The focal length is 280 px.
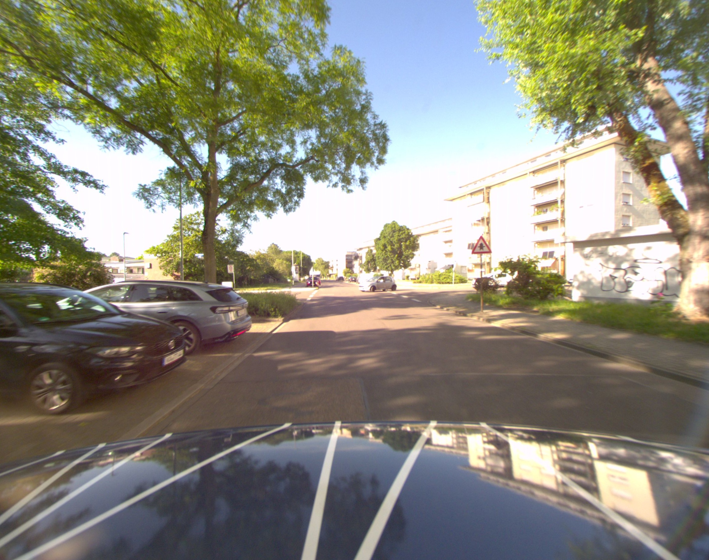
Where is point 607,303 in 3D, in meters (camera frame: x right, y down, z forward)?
(9.36, 0.87, 11.09)

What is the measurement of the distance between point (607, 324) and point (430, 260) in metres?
66.2

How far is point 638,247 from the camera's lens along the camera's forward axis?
10183 millimetres

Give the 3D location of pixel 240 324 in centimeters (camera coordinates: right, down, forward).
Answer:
(-269, 105, 647)

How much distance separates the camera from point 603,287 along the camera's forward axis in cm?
1120

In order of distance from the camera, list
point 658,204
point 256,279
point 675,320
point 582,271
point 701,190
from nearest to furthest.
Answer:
point 701,190 < point 675,320 < point 658,204 < point 582,271 < point 256,279

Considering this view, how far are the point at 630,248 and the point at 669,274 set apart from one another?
1.32 meters

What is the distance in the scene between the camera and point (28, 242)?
10354 millimetres

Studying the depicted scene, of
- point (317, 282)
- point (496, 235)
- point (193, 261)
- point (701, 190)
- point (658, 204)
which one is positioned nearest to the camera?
point (701, 190)

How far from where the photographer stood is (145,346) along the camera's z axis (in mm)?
3642

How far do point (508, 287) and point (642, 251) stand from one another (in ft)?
16.1

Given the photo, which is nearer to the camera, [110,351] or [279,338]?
[110,351]

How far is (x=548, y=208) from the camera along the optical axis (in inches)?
1808

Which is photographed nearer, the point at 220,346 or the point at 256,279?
the point at 220,346

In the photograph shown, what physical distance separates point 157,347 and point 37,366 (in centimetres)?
117

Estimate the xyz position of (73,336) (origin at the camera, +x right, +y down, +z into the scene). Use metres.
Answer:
(-3.67, 0.73, 3.47)

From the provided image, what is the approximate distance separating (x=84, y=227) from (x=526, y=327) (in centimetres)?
2035

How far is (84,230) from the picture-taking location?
13860mm

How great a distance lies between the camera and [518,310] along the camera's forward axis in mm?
12445

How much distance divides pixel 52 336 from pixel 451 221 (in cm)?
6992

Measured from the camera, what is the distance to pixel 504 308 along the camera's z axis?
12767mm

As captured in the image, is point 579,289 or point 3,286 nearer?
point 579,289

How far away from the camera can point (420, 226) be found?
7700 cm
